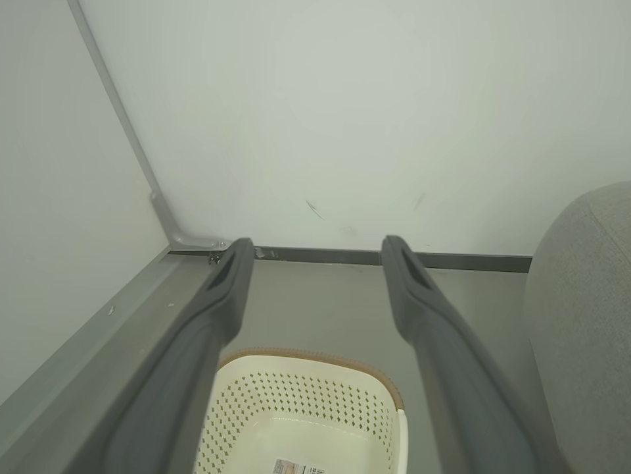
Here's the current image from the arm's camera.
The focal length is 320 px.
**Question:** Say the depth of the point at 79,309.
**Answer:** 30.0 inches

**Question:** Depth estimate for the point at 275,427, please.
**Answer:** 22.6 inches

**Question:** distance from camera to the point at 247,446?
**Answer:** 21.6 inches

